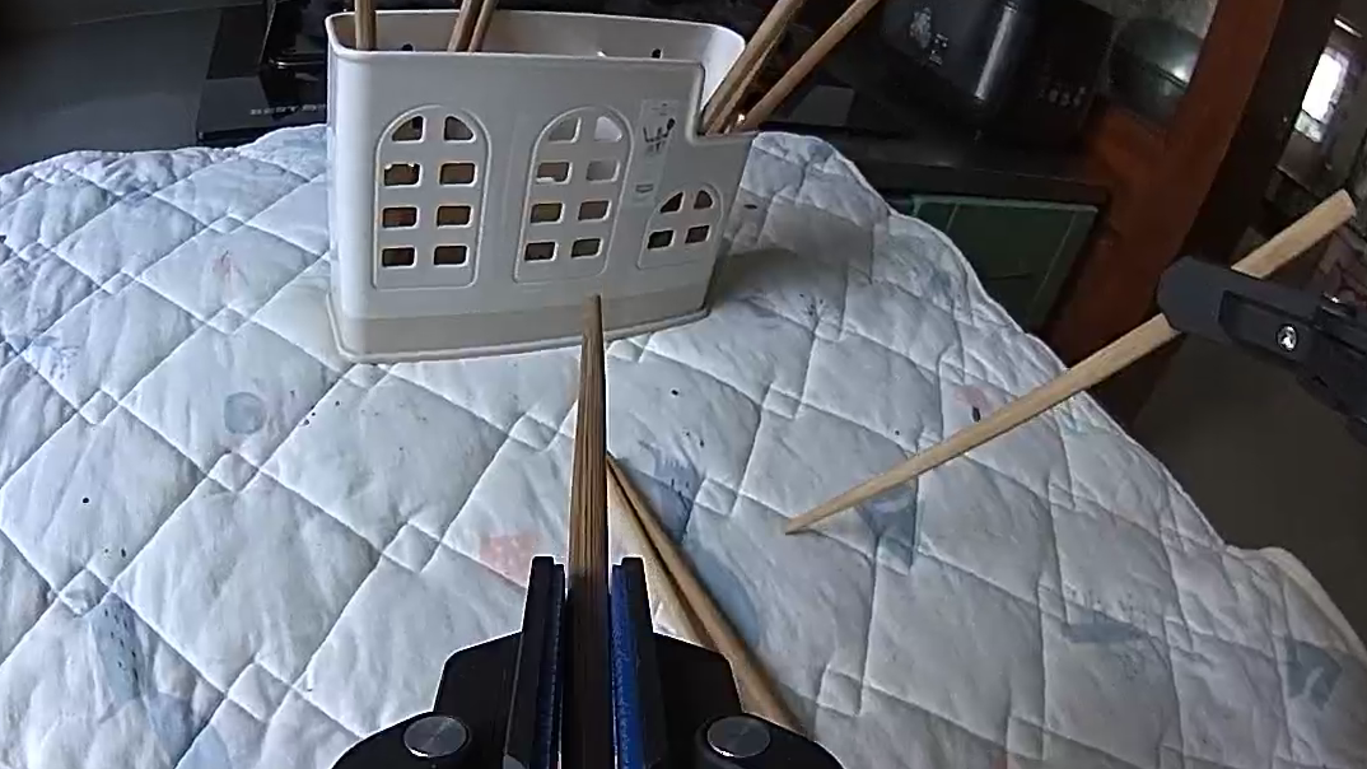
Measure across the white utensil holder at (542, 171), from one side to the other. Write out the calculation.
Real size ≈ 15.8 cm
Edge pixels: (538, 12), (542, 343)
Size in pixels = √((542 - 538)² + (343 - 12)²) = 331 px
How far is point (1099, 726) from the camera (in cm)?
25.1
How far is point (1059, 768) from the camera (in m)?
0.235
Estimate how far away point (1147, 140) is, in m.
0.883
